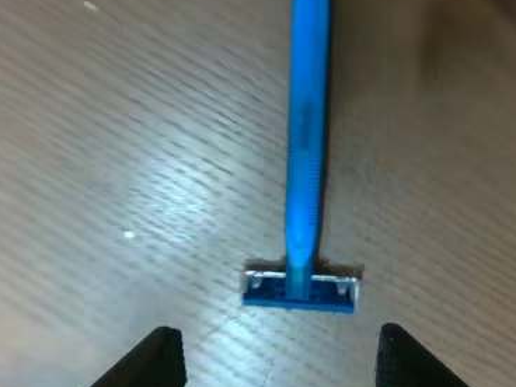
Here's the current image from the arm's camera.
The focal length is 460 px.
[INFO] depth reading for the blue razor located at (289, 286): 0.163 metres
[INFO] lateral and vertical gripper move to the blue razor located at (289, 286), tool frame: 0.009 metres right and 0.031 metres down
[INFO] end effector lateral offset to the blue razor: 0.009 metres right
